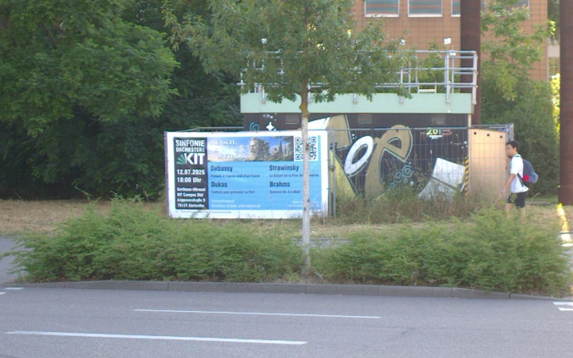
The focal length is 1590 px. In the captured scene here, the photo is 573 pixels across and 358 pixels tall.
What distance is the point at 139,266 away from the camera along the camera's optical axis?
22380mm

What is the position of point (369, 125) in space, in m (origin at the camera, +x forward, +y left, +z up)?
(32.48, -1.71, 1.09)

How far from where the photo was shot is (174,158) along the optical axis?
40012 millimetres

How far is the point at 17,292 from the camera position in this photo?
849 inches

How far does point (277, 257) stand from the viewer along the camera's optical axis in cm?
2200

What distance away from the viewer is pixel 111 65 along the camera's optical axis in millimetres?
34231

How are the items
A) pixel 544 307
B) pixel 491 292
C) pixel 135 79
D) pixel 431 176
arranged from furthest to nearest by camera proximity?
pixel 135 79, pixel 431 176, pixel 491 292, pixel 544 307

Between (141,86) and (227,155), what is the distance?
331cm

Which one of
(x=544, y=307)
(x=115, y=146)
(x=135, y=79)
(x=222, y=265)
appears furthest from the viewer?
(x=115, y=146)

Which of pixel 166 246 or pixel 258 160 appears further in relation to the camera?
pixel 258 160

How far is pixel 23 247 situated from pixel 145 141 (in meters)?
11.8

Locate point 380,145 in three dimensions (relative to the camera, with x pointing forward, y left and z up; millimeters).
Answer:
(32344, -1916, 684)

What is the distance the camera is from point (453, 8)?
59.6m

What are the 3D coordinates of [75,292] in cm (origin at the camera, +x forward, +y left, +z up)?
(2141, 283, -153)

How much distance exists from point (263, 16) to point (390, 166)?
456 inches

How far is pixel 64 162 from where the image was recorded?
41520mm

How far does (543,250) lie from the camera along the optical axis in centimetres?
2095

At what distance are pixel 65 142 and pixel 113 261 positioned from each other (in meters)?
19.4

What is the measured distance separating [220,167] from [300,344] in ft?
57.0

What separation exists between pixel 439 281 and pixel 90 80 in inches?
568

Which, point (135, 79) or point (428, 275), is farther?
point (135, 79)

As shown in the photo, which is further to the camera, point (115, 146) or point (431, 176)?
point (115, 146)

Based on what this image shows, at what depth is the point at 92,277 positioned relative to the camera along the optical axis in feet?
75.1
